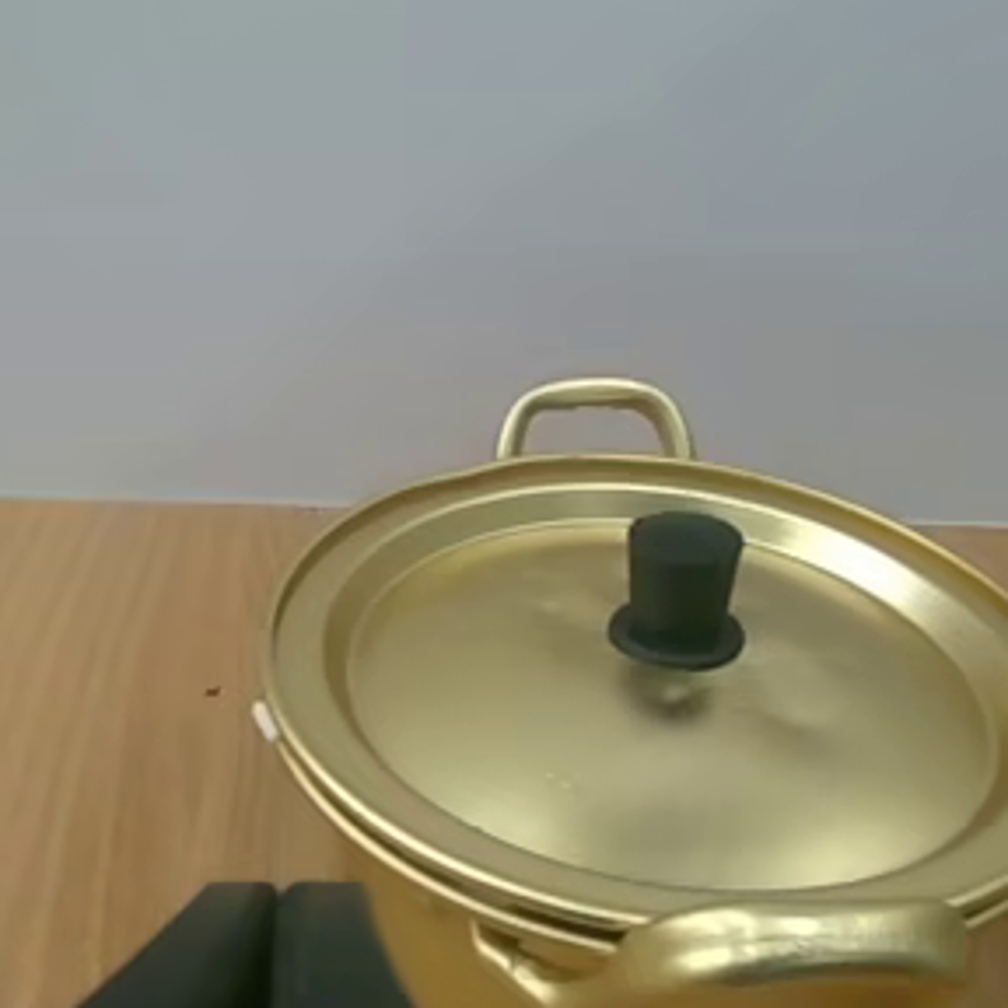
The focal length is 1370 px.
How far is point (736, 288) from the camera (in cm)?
45.0
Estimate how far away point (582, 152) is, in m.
0.424
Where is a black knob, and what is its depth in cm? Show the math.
Position in the image: (673, 621)
Endpoints: (677, 512), (677, 666)
Size in the image = 666 − 512 = 154 px
Real size ≈ 3.1 cm
Distance from the camera = focal length × real size / size in the image = 1370 × 3.1 / 154 = 27.6 cm
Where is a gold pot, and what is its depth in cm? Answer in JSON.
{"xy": [691, 757], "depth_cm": 25.3}
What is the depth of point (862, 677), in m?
0.280
